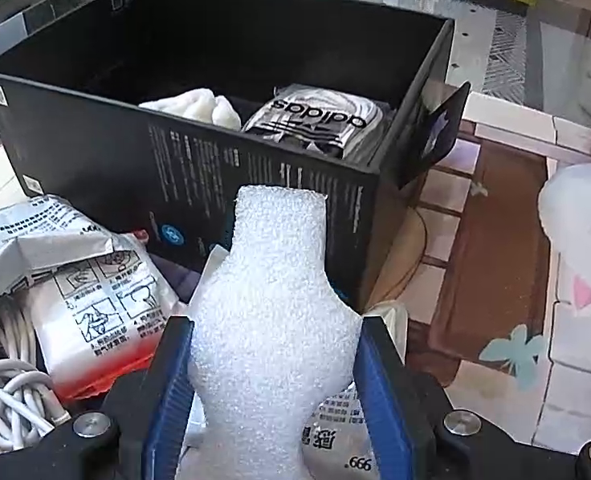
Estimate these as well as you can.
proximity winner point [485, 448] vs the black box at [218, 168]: Point [485, 448]
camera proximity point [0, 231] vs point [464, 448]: Point [464, 448]
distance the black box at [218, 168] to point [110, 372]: 2.9 in
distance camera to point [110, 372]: 5.7 in
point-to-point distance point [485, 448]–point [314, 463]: 3.1 in
